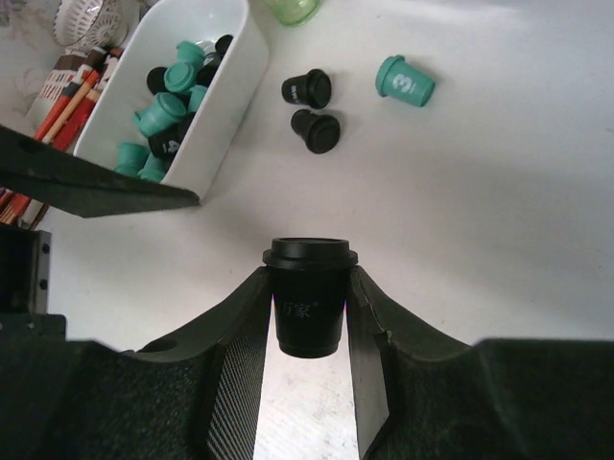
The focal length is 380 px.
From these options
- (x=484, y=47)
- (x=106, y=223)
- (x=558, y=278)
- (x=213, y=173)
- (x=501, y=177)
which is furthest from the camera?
(x=106, y=223)

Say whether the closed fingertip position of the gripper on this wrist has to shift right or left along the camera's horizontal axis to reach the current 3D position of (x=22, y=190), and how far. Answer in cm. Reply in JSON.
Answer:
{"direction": "left", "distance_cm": 12.6}

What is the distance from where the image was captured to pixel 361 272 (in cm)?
13.4

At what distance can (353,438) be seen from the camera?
270 millimetres

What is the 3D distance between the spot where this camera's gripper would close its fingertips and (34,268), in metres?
0.14

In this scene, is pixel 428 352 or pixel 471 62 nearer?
pixel 428 352

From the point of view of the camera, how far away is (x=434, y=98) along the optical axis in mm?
320

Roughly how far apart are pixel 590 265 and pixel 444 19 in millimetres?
243

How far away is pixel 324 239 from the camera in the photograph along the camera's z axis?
0.531 feet

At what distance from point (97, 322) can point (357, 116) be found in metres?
0.35

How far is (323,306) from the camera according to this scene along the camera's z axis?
5.34 inches

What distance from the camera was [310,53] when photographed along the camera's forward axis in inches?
15.51

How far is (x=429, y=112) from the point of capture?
0.32 metres

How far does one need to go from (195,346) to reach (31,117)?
0.69 m

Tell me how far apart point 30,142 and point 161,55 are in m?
0.34

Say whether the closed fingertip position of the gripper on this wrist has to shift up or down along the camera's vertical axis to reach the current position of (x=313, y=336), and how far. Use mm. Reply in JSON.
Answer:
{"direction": "down", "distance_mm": 20}

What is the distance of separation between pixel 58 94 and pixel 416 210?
0.56 metres

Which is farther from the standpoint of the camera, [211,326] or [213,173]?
[213,173]

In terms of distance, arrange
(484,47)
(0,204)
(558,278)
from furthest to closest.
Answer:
(0,204), (484,47), (558,278)

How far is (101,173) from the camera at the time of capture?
0.18 m

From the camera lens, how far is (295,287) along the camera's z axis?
134 millimetres

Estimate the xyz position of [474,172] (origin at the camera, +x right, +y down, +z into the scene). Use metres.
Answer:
(0.126, -0.046, 0.288)

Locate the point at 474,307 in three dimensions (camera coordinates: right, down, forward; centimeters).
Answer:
(11.5, 5.2, 26.2)

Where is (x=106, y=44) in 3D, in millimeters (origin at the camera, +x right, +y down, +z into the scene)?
(-286, -265, 526)

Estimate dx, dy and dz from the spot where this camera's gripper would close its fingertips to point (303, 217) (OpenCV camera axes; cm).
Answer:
(0.0, -3.2, 19.1)

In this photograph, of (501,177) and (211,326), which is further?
(501,177)

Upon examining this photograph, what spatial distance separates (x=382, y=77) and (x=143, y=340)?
33.4cm
